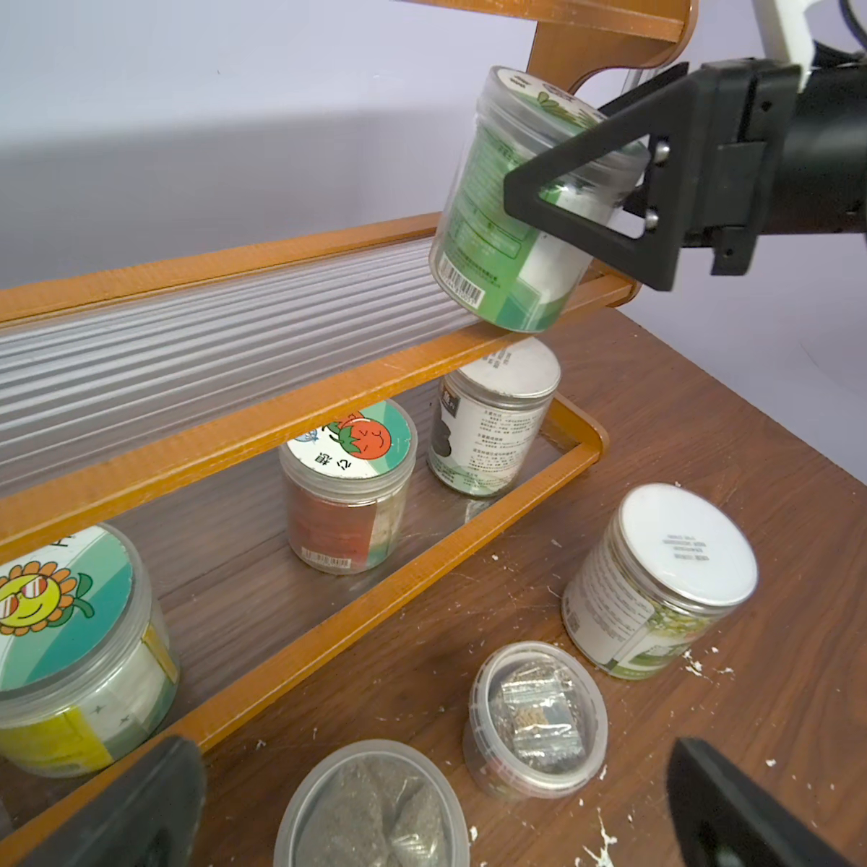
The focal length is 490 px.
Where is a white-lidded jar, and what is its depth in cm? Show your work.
Position in the image: (495, 395)
Edge pixels: (440, 390), (537, 431)
Span in the image = sqrt((537 - 440)^2 + (431 - 390)^2) = 105 px
Actual span: about 7.6 cm
Distance from the camera = focal length * actual span / span in the image = 490 * 7.6 / 105 = 35.5 cm
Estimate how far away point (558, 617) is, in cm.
35.9
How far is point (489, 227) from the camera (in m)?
0.232
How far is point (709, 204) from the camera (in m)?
0.186
